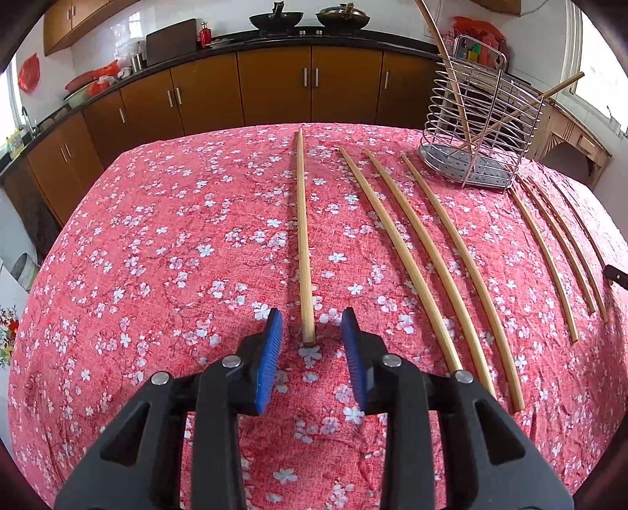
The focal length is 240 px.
Measured from the camera, the closer of the spot at <305, 396> and the spot at <518, 303> is the spot at <305, 396>.
Between the spot at <246, 393> and the spot at <393, 325>, the one that comes first in depth is the spot at <246, 393>.
The depth of the spot at <366, 191> is 19.6 cm.
Of the spot at <179, 398> and the spot at <151, 85>, the more distant from the viewpoint is the spot at <151, 85>.
